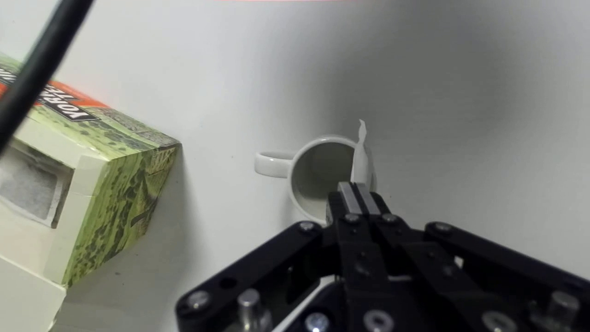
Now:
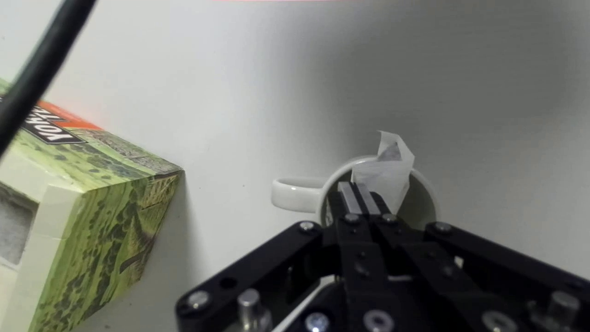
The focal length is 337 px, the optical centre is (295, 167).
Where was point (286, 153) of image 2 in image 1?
[267, 130]
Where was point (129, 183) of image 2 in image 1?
[140, 154]
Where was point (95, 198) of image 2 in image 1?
[116, 165]
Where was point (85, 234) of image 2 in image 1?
[108, 193]
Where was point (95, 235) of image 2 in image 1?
[114, 195]
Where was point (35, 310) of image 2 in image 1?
[72, 250]
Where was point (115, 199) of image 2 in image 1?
[130, 167]
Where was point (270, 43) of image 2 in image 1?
[254, 37]
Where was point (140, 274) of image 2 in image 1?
[145, 229]
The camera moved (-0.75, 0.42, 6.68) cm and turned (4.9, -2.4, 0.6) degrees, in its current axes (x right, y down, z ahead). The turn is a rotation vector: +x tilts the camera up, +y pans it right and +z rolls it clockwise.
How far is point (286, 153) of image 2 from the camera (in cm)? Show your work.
Match in image 1: (267, 130)
Lens distortion: small
Without the rotation = (267, 130) rotated by (-4.9, 2.4, -0.6) degrees = (281, 159)
Disparity in y = 159 - 153 = 6 px, too small to triangulate
Depth: about 29.9 cm
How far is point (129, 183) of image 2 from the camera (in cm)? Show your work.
Match in image 1: (140, 154)
Lens distortion: small
Without the rotation = (140, 154) rotated by (-4.9, 2.4, -0.6) degrees = (157, 184)
Disparity in x = 157 - 129 = 28 px
Pixels from centre = 157 - 295 = -138 px
Depth = (focal length * move right - pixels from centre * move ahead) / disparity = (337 * (-0.75) - (-138) * 6.68) / 28 = (-252.75 - (-921.84)) / 28 = 669.09 / 28 = 23.9 cm
